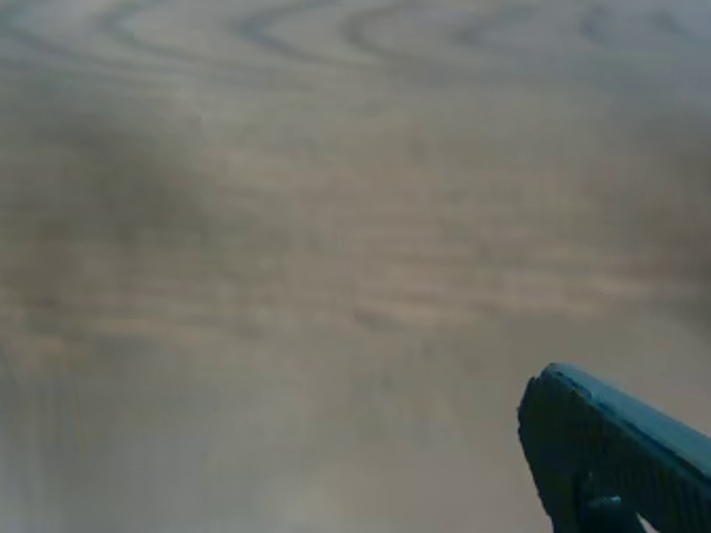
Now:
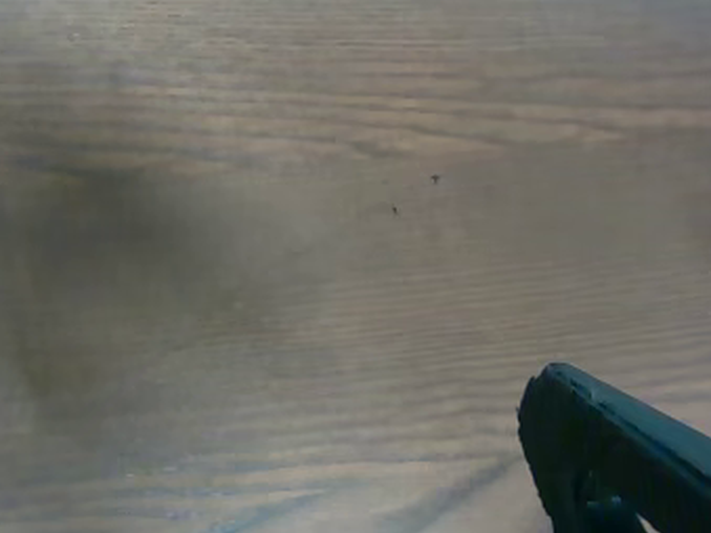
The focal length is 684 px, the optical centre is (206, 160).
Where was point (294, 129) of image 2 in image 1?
[296, 295]
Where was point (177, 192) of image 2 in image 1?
[182, 361]
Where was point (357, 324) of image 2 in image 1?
[347, 504]
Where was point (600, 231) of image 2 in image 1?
hidden
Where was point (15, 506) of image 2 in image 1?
out of view
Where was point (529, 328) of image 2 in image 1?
[510, 511]
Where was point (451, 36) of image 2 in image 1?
[451, 197]
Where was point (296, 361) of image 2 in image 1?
out of view
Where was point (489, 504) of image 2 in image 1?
out of view
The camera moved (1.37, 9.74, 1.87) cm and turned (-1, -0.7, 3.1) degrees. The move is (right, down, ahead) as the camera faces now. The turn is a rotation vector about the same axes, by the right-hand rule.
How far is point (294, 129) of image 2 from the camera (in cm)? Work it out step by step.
Match in image 1: (296, 295)
Lens distortion: small
Corrected for the turn = (296, 295) rotated by (1, 0.7, -3.1) degrees = (311, 278)
Shift in y = 278 - 129 = 149 px
Pixels from centre = 278 - 160 = 118 px
Depth = (focal length · move down - pixels from centre · move ahead) / shift = (684 · 9.74 - 118 · 1.87) / 149 = (6662.16 - 220.66) / 149 = 6441.5 / 149 = 43.2 cm
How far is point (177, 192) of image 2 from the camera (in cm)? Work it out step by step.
Match in image 1: (182, 361)
Lens distortion: small
Corrected for the turn = (182, 361) rotated by (1, 0.7, -3.1) degrees = (201, 349)
Shift in y = 349 - 192 = 157 px
Pixels from centre = 349 - 160 = 189 px
Depth = (focal length · move down - pixels from centre · move ahead) / shift = (684 · 9.74 - 189 · 1.87) / 157 = (6662.16 - 353.43) / 157 = 6308.73 / 157 = 40.2 cm
